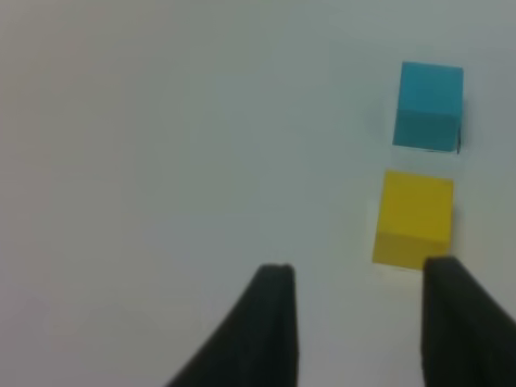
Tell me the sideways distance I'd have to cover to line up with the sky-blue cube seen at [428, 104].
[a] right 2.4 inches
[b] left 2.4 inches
a
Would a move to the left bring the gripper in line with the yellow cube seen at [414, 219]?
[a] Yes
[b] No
b
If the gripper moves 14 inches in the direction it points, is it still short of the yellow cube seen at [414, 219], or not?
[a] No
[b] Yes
a
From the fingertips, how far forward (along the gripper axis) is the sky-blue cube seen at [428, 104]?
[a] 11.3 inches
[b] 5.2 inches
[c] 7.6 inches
a
